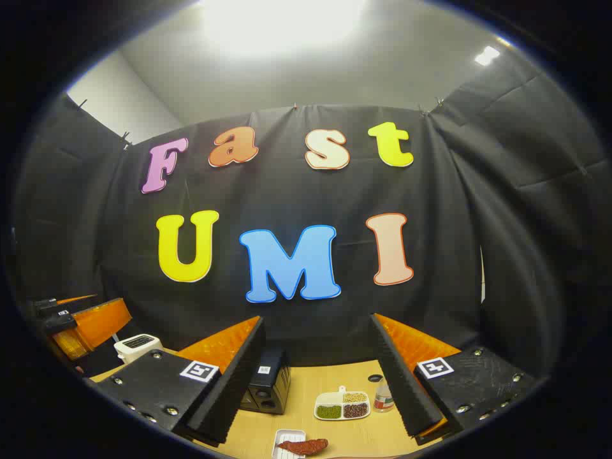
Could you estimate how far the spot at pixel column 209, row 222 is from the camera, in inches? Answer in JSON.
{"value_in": 29.2}
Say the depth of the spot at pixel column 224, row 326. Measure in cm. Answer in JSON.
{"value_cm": 66.9}
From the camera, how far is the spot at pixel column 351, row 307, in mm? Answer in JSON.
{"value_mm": 690}
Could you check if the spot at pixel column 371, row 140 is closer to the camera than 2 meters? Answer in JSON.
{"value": true}
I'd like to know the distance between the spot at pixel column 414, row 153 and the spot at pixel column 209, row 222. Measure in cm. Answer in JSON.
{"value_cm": 98.1}
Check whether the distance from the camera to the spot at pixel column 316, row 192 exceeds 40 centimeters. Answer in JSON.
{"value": true}
